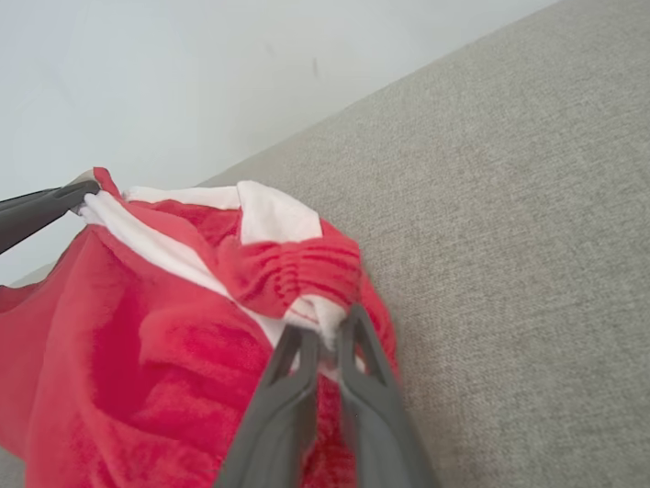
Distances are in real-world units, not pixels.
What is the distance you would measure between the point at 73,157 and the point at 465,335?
0.62 m

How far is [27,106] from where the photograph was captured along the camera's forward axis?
0.58 meters

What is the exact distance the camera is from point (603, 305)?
11.8cm

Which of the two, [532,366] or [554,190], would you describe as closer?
[532,366]

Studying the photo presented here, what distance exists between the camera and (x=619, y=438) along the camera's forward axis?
0.09 metres

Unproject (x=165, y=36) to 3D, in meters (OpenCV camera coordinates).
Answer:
(-0.168, -0.218, 0.516)

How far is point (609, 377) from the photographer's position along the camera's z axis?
104 millimetres

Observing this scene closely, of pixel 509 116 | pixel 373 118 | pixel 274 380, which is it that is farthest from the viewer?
pixel 373 118

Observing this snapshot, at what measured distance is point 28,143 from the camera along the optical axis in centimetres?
60.7

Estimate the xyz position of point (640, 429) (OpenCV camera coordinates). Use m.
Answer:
(0.071, 0.041, 0.093)

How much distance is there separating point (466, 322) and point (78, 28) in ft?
1.81

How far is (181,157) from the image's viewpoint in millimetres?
597

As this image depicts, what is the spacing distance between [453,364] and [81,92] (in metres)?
0.58

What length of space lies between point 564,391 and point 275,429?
7.7 centimetres

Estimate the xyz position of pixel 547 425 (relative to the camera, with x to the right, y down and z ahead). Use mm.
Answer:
(54, 44, 103)

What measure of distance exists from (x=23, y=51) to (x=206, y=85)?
206mm

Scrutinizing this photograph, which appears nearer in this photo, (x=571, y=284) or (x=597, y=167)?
(x=571, y=284)

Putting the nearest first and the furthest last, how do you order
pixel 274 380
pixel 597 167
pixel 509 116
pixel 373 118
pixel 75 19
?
1. pixel 274 380
2. pixel 597 167
3. pixel 509 116
4. pixel 373 118
5. pixel 75 19

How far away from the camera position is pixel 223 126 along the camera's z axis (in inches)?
22.34

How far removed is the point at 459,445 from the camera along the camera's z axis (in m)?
0.11

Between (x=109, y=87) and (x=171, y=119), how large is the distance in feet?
0.24

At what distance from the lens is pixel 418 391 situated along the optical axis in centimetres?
12.6

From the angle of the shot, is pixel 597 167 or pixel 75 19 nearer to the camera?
pixel 597 167
